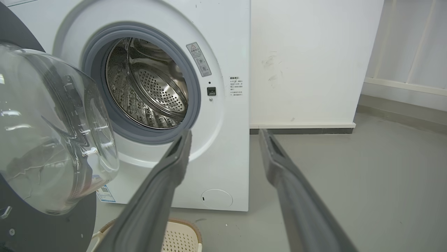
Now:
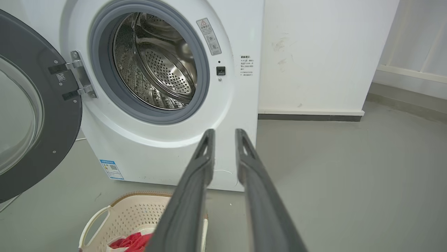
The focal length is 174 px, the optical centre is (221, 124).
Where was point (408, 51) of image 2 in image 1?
[392, 64]
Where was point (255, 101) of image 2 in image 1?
[246, 119]
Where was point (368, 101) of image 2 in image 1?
[358, 113]
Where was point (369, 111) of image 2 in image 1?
[360, 122]
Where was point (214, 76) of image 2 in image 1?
[205, 96]
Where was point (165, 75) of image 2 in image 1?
[159, 94]
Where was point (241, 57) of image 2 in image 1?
[230, 78]
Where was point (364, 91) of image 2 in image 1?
[354, 104]
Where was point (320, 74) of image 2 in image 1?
[310, 88]
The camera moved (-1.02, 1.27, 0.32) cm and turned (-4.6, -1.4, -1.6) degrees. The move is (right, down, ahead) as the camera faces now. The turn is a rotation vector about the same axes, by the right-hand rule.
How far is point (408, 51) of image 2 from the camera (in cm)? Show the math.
In image 1: (392, 64)
Lens distortion: too large to triangulate
Depth by eye ≈ 115.3 cm
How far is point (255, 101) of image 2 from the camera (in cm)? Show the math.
In image 1: (246, 119)
Lens distortion: small
With the camera's turn undone = (246, 119) rotated by (4.6, 1.4, 1.6) degrees = (251, 106)
Parallax in y = 106 - 101 = 5 px, too small to triangulate
Depth by eye ≈ 45.2 cm
